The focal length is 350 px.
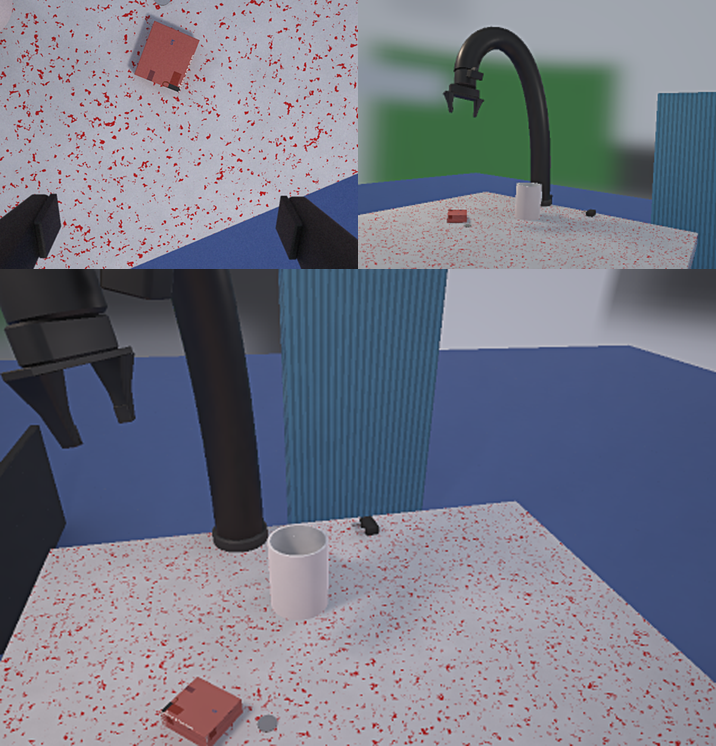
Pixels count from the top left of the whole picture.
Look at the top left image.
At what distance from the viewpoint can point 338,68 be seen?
43.3 cm

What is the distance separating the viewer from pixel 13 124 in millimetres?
399

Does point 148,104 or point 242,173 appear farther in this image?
point 242,173

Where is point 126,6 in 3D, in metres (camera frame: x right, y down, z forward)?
(-0.059, -0.144, 0.391)

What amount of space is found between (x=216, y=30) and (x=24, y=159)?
0.27 m

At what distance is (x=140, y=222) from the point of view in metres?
0.44

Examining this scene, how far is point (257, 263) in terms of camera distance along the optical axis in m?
1.24

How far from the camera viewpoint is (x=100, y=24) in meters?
0.39

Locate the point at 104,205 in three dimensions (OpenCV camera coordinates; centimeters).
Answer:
(-9.3, 8.8, 42.9)

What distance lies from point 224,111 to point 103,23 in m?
0.17

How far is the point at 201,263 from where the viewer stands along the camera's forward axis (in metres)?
1.21

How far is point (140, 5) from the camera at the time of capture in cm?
39.3

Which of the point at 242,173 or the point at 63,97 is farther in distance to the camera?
the point at 242,173

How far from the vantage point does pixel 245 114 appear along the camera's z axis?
0.43 meters

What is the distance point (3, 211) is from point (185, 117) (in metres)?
0.25

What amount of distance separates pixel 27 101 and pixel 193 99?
0.19 meters

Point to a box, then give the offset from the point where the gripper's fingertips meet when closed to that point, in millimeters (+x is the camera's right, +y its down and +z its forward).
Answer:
(166, 57), offset (-10, -111, 273)
